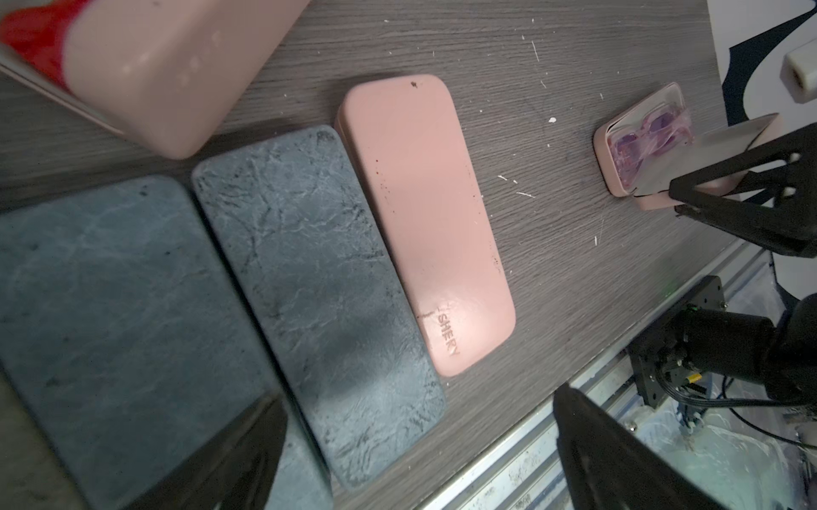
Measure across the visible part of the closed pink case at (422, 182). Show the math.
Physical size ≈ 16.0 cm
Endpoints: (380, 80), (492, 350)
Apparent size = √((492 − 380)² + (350 − 80)²) = 292 px
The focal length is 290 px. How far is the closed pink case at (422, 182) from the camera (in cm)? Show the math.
Depth = focal length × physical size ÷ apparent size = 290 × 16.0 ÷ 292 = 15.9 cm
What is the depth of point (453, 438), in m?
0.20
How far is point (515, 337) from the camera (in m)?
0.23
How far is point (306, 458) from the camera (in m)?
0.12
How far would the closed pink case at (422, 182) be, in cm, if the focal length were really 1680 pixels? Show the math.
Depth = focal length × physical size ÷ apparent size = 1680 × 16.0 ÷ 292 = 92.1 cm
